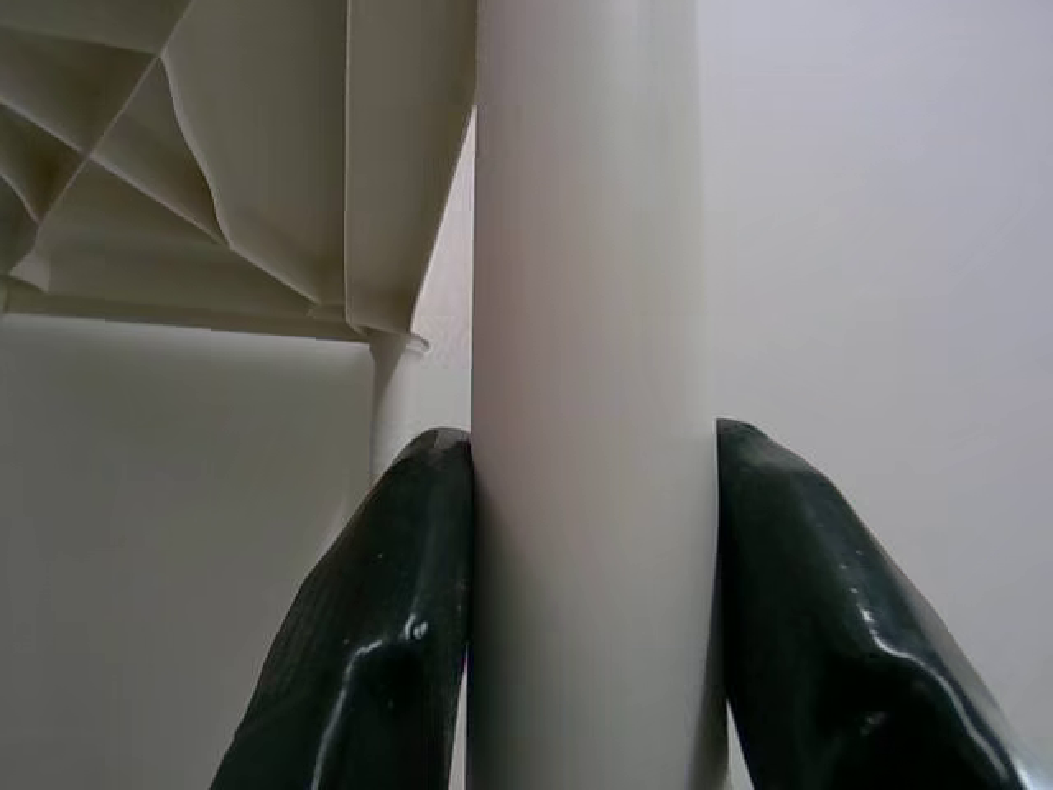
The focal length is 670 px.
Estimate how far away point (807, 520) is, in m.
0.065
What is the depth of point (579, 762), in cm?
6.8
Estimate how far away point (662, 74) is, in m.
0.080
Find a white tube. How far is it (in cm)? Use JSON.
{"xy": [589, 695], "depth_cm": 6.9}
